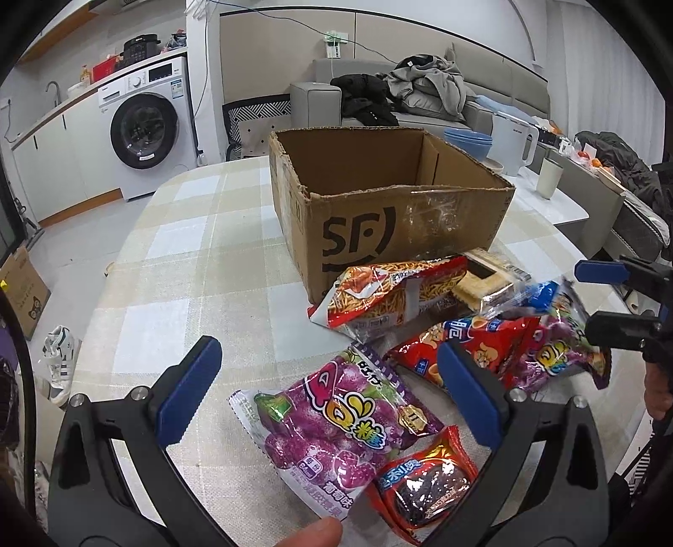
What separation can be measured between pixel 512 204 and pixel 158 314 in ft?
2.089

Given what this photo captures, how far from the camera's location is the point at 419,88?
160.4 centimetres

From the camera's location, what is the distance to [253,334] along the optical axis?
8.65 inches

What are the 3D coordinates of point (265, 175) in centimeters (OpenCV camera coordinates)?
(-12.0, -18.0, 48.5)

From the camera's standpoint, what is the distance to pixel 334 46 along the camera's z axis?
1.657 metres

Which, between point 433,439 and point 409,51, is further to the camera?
point 409,51

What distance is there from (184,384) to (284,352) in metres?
0.140

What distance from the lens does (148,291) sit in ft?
0.824

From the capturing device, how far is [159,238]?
33.1 cm

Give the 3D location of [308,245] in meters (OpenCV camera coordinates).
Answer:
(-0.013, -0.016, 0.196)

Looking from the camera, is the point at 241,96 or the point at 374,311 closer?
the point at 374,311

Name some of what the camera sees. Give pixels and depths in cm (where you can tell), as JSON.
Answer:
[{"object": "purple grape candy bag", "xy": [341, 425]}, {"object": "cracker pack", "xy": [484, 286], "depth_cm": 19.3}, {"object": "red noodle-snack bag", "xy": [391, 295], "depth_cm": 17.5}, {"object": "white kettle", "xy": [513, 143], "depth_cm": 81.4}, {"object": "open empty cardboard box", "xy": [391, 202], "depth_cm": 18.7}, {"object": "small red date pack", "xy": [425, 484]}]

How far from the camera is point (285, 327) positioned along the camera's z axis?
0.227 meters

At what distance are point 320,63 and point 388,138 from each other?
6.865 feet

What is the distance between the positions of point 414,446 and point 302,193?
20.3cm

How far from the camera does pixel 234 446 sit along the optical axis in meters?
0.144

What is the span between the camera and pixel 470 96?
62.62 inches

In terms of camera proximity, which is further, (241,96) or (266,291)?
(241,96)
